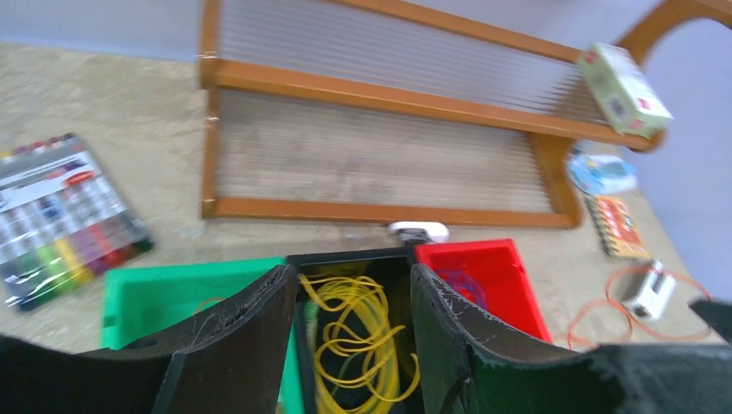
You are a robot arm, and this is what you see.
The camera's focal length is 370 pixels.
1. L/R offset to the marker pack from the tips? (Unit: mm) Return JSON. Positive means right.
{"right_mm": -247}
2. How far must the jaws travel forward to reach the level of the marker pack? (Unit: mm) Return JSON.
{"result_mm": 116}
